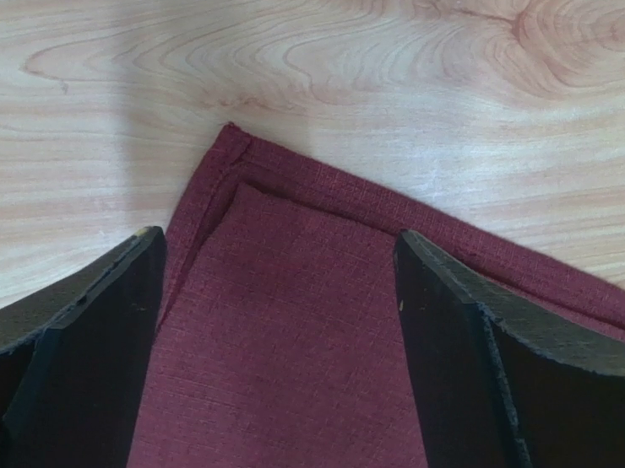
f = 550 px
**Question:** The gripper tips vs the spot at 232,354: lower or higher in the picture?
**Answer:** Higher.

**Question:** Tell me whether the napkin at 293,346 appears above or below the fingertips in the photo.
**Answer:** Below.

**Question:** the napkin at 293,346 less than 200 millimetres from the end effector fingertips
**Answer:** Yes.

